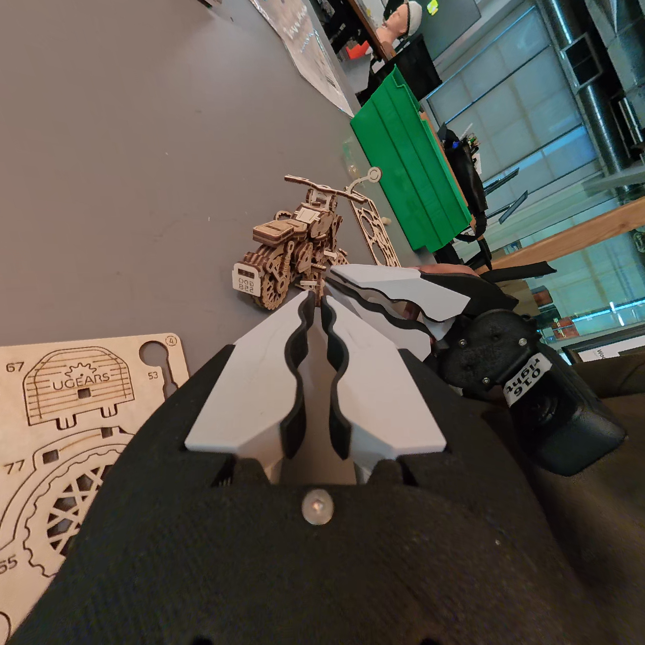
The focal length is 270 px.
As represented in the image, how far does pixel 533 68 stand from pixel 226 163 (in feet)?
23.914

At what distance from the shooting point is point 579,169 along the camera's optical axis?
4.926m

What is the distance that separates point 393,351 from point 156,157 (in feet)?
0.550

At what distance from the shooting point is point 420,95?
2629mm

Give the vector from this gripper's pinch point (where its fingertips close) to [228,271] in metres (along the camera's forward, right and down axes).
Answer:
(0.011, -0.057, -0.017)

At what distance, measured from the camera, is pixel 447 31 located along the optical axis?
4.281 meters

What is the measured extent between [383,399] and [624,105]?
20.123 feet

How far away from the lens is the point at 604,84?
3920mm

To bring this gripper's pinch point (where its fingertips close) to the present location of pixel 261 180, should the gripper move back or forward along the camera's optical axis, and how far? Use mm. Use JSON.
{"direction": "forward", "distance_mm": 70}

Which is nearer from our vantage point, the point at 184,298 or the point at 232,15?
the point at 184,298

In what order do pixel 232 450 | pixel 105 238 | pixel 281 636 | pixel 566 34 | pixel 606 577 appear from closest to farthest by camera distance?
pixel 281 636
pixel 232 450
pixel 105 238
pixel 606 577
pixel 566 34

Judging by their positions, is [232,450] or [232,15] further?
[232,15]

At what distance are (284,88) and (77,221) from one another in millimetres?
324

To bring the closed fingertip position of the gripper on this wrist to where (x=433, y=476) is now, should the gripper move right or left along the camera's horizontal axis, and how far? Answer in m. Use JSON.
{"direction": "right", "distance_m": 0.024}

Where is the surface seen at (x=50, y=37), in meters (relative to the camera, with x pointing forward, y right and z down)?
(0.131, -0.131, -0.138)

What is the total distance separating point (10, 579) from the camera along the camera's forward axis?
0.070 m

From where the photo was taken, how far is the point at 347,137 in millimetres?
453

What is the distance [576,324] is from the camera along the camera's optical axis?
16.209 feet

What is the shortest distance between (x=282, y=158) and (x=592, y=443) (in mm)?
305

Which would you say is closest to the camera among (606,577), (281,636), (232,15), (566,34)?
(281,636)

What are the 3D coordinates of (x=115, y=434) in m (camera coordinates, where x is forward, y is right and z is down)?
(0.095, -0.073, 0.040)

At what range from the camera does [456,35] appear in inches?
168.53

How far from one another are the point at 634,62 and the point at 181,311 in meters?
5.809

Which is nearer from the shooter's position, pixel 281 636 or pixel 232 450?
pixel 281 636

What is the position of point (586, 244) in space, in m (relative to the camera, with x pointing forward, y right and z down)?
(2.195, 2.144, -0.636)

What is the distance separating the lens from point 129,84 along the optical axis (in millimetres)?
156

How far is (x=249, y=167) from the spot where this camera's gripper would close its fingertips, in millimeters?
139
